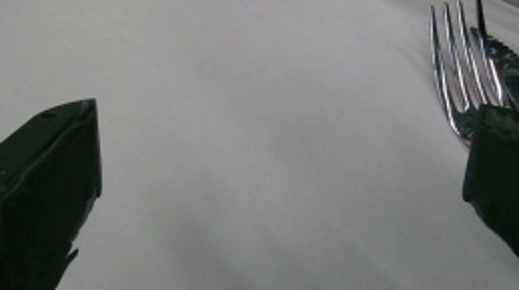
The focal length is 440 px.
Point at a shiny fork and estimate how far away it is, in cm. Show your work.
Location: (469, 89)
Endpoints: (436, 78), (494, 62)
Span in pixels = √((494 − 436)² + (78 − 62)²) = 60 px
True span ≈ 2.4 cm
Depth = focal length × true span ÷ span in pixels = 440 × 2.4 ÷ 60 = 17.6 cm
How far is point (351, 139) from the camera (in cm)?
15.4
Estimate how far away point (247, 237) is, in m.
0.14
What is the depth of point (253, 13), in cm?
20.1
